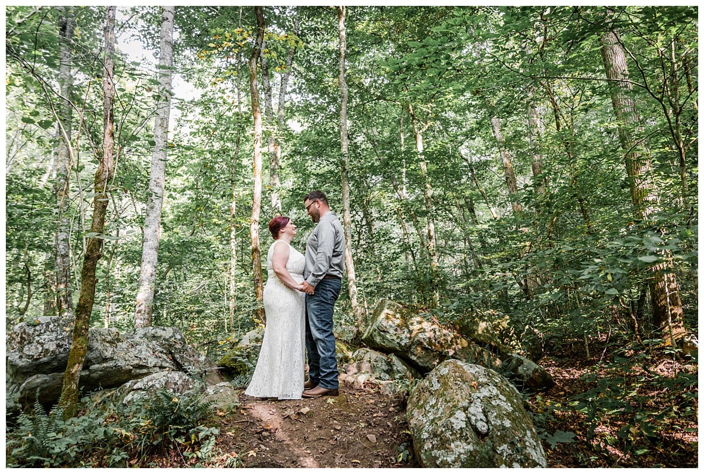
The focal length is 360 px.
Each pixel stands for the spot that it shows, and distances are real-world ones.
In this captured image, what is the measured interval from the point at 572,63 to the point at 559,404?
4575 mm

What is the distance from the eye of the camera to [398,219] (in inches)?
448

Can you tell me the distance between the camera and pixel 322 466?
3.38m

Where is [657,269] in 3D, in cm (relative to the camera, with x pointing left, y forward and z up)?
(-397, 462, -42)

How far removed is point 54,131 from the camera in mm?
13562

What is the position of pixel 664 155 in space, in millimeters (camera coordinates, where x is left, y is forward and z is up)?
(-4494, 5129, 1165)

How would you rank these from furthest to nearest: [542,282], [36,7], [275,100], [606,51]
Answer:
[275,100]
[542,282]
[606,51]
[36,7]

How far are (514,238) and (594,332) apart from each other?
2.21m

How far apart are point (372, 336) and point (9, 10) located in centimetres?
652

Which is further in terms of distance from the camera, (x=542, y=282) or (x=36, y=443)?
(x=542, y=282)

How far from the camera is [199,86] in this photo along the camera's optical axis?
15.4 meters

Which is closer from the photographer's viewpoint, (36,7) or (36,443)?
(36,443)

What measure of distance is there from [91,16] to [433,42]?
921 centimetres

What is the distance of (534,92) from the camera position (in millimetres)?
6828

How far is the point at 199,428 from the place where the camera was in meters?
3.53

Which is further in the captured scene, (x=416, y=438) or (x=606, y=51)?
(x=606, y=51)

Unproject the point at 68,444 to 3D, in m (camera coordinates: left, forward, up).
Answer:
(2.58, 3.24, -1.89)

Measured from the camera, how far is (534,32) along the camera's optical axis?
4.98 m

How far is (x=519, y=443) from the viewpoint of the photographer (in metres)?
3.10

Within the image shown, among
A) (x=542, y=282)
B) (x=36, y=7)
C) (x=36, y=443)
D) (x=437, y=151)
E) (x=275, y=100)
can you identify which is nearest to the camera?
(x=36, y=443)

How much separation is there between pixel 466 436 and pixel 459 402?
36cm

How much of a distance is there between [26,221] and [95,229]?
481cm

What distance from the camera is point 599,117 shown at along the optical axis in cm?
1258
